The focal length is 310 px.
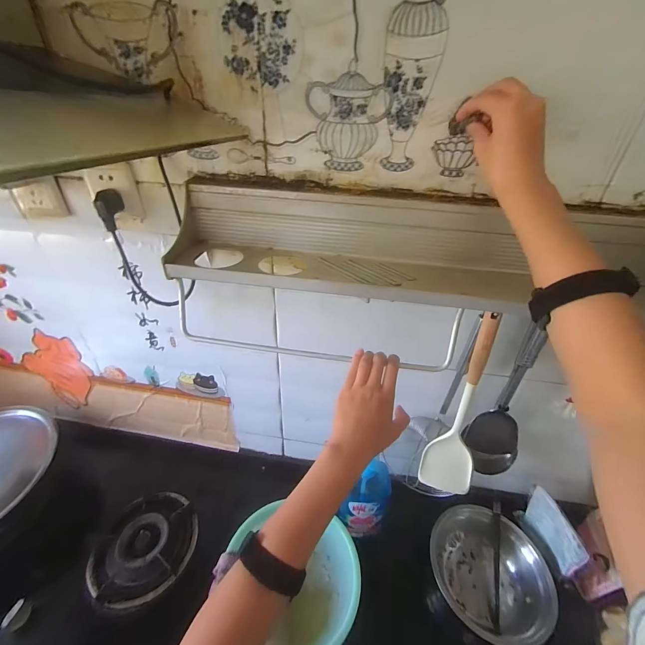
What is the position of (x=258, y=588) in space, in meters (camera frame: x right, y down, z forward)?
(-0.059, 0.246, 0.291)

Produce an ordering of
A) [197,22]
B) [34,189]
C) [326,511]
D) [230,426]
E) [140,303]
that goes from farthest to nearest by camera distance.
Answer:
1. [230,426]
2. [140,303]
3. [34,189]
4. [197,22]
5. [326,511]

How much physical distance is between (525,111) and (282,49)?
28.3 cm

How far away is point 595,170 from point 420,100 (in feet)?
0.797

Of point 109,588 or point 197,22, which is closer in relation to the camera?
point 197,22

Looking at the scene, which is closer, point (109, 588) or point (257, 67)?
point (257, 67)

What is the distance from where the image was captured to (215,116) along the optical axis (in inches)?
16.83

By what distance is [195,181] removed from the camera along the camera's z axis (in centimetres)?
45.7

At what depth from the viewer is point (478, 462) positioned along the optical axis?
2.199 ft

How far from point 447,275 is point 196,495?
33.64 inches

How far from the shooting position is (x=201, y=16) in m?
0.373

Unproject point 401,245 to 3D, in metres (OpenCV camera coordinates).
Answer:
(0.121, -0.117, 0.479)

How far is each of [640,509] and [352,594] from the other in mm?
576

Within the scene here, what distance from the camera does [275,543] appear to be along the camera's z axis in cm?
30.8

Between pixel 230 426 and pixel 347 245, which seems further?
pixel 230 426

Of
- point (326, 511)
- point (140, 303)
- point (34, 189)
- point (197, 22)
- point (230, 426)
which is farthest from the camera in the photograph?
point (230, 426)

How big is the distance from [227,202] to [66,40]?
276mm

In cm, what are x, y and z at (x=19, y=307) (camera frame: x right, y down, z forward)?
(-67.2, -3.3, 69.7)

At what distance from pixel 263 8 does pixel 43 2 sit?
0.277 metres

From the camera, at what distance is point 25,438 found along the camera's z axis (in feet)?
2.433

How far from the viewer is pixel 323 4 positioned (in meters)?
0.350

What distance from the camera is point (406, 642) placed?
2.628 ft

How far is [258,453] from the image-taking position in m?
0.883
